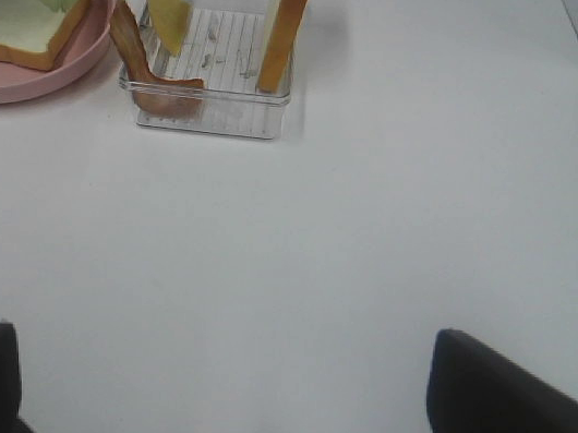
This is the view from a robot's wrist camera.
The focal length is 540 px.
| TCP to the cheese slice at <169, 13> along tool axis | 44 cm |
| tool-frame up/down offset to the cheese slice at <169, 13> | up by 7 cm |
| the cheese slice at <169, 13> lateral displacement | left by 5 cm |
